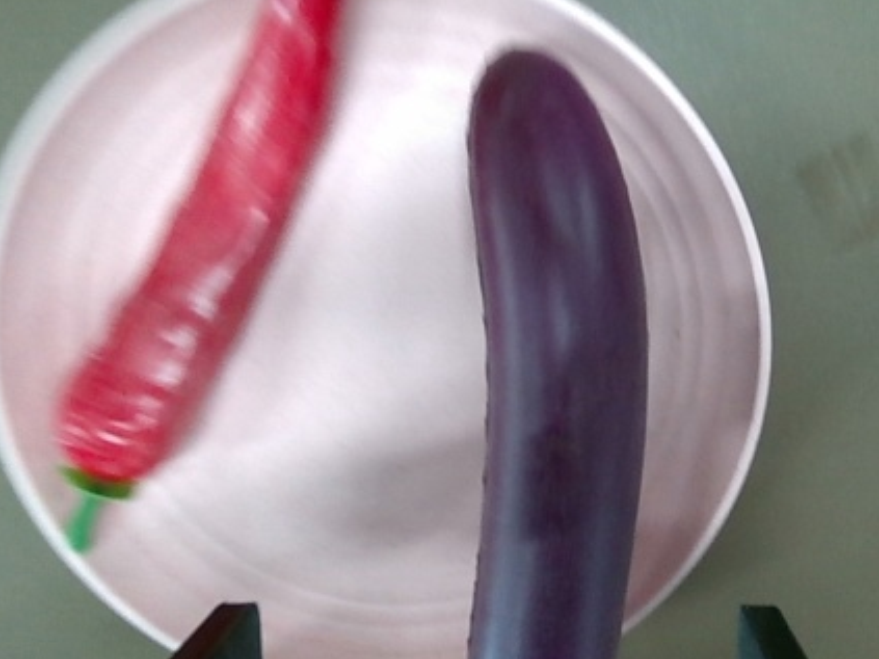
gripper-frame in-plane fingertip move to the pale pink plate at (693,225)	Right by 47 mm, up by 82 mm.
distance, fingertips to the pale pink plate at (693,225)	108 mm.
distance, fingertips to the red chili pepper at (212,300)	107 mm.
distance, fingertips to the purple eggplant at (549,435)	40 mm.
